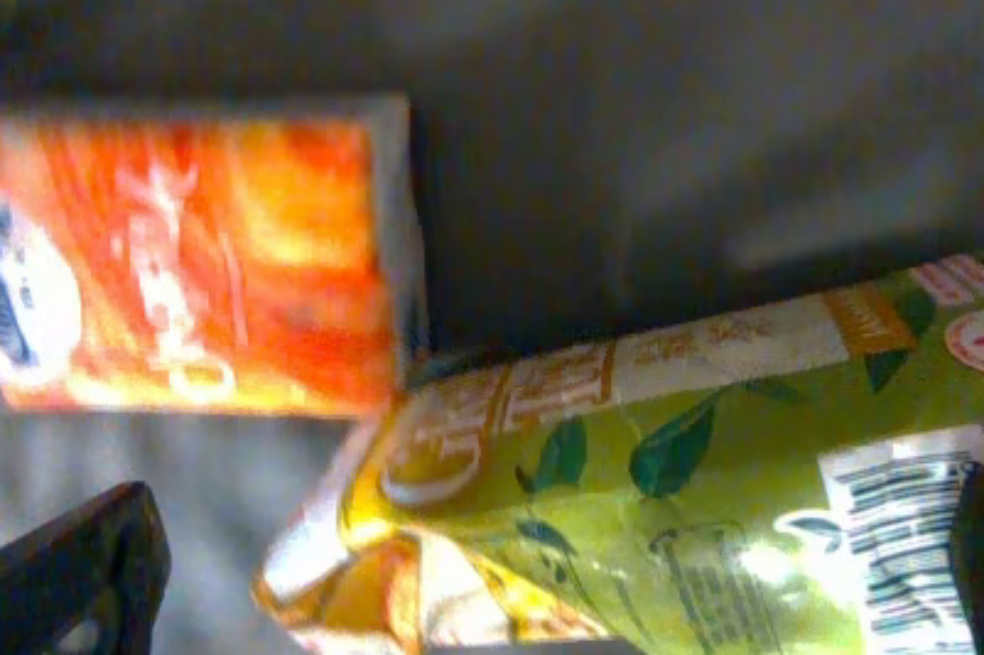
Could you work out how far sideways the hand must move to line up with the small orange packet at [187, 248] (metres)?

Left: 0.061 m

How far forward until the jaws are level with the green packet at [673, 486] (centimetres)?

1.0 cm

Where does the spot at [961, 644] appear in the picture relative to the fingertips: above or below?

Below

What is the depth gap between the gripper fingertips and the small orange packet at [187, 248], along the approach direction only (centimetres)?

4.4 cm

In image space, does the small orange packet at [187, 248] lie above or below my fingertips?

Above

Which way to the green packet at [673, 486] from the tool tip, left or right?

Right

